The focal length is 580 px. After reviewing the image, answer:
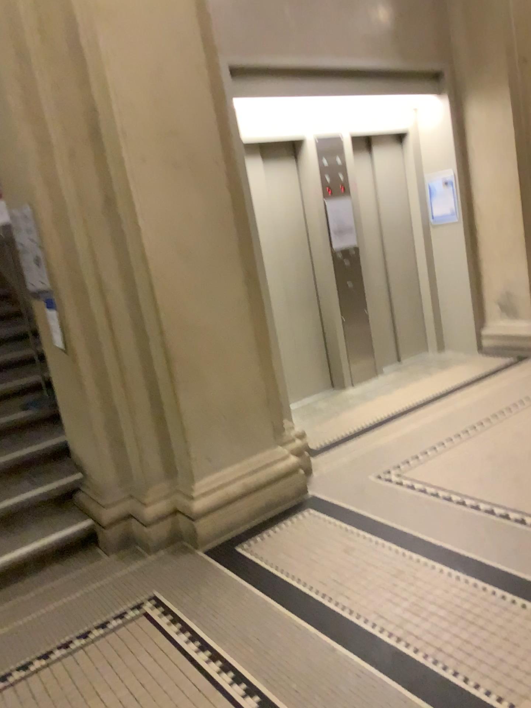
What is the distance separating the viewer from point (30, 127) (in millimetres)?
2826

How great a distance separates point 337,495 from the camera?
10.5ft

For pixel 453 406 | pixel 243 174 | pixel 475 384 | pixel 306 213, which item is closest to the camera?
pixel 243 174

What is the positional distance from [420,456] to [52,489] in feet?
7.04

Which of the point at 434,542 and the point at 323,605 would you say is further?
the point at 434,542

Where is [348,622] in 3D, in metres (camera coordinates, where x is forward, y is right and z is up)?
(2.16, 0.31, -1.02)

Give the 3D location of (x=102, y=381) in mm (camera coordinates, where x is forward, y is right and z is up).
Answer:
(3014, -837, -183)

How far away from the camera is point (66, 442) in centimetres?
350

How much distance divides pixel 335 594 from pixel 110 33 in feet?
8.68

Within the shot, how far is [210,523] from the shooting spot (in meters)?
2.99

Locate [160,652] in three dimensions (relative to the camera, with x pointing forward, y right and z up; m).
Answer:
(2.19, -0.39, -1.15)

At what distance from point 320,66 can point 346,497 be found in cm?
328

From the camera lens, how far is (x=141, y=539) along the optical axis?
300 centimetres

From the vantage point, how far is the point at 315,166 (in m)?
4.95

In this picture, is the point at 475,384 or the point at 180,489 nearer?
the point at 180,489

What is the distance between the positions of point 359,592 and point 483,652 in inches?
21.5

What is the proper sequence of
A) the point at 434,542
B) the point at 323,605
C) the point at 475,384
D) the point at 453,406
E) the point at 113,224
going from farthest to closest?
1. the point at 475,384
2. the point at 453,406
3. the point at 113,224
4. the point at 434,542
5. the point at 323,605

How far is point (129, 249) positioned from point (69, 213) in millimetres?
358

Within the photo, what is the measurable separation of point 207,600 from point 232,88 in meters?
3.33

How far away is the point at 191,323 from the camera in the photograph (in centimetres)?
295

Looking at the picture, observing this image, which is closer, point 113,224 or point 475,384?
point 113,224

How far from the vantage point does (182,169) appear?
2865mm

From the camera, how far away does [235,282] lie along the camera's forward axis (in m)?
3.11
